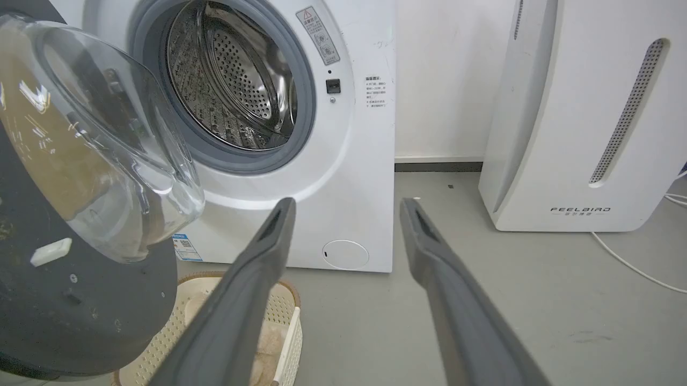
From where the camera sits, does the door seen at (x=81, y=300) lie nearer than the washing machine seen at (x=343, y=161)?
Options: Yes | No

Yes

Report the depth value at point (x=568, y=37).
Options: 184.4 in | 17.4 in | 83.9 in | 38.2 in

17.4 in

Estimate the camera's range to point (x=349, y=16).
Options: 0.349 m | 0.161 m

0.349 m

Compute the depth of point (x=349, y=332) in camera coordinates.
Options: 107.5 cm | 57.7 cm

57.7 cm

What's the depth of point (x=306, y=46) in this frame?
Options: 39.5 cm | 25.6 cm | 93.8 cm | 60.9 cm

39.5 cm

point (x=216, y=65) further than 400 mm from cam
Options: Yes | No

Yes

